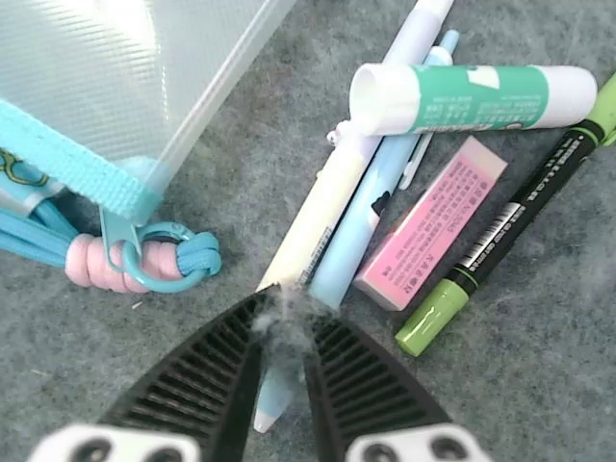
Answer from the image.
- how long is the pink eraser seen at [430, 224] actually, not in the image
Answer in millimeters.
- Approximately 60 mm.
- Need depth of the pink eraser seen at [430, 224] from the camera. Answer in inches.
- Approximately 5.3 in.
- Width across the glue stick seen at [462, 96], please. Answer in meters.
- Approximately 0.019 m.
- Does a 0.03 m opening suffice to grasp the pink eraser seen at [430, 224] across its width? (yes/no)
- Yes.
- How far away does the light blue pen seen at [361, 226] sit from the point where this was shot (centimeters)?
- Approximately 13.7 cm.
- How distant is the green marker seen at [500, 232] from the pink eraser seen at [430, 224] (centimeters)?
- Approximately 2.6 cm.
